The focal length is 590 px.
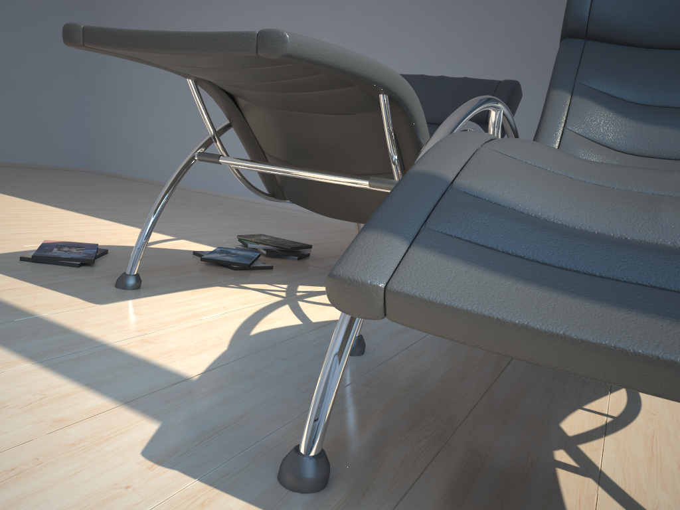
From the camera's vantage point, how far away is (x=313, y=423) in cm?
85

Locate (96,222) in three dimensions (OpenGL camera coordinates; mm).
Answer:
(-1232, 163, -2980)

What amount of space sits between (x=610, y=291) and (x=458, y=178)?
0.29m

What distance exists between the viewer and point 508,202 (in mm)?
773

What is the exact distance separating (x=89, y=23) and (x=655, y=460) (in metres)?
6.64

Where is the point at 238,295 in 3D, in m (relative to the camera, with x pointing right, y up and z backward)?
(-0.32, -0.13, -1.89)

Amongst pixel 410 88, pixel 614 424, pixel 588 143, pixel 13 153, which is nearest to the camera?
pixel 614 424

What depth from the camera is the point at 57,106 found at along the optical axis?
19.8 feet

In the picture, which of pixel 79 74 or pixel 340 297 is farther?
pixel 79 74

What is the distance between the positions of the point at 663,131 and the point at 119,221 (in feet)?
8.38

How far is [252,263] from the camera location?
2.38m

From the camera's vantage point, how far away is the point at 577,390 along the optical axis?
142 centimetres

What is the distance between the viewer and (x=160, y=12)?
581cm

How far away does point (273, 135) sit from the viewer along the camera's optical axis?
194cm

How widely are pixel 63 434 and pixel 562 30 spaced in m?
1.90

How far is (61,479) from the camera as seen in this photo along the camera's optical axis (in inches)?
30.6

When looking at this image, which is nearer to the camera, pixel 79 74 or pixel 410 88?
pixel 410 88

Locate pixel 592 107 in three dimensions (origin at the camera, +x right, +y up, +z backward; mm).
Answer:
(755, 443, -1764)

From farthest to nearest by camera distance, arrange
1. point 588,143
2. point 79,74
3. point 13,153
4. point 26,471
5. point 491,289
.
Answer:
point 79,74 > point 13,153 > point 588,143 > point 26,471 > point 491,289

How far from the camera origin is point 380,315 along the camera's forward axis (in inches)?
24.1

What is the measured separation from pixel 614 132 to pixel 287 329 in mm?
1105

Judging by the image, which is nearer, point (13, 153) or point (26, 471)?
point (26, 471)

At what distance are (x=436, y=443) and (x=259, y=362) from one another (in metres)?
0.45
